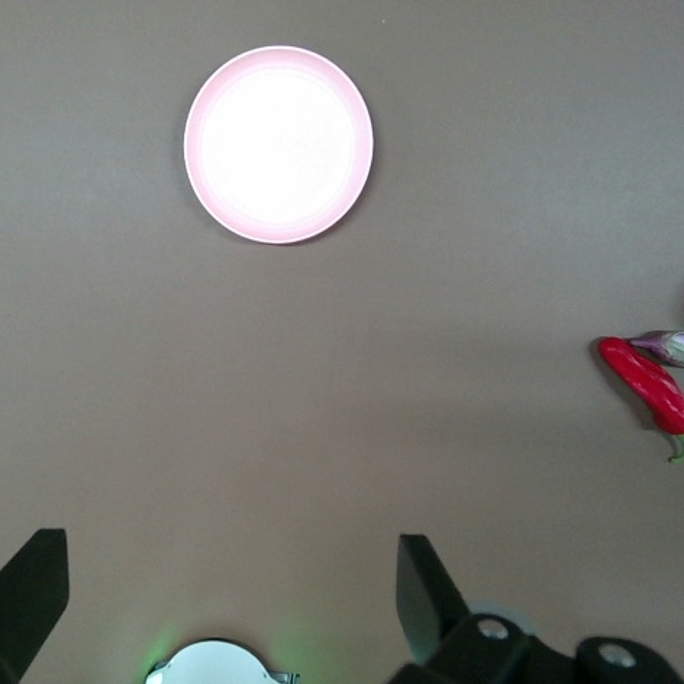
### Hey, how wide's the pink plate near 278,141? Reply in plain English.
Something like 0.20 metres.

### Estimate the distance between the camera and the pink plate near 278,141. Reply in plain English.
0.61 metres.

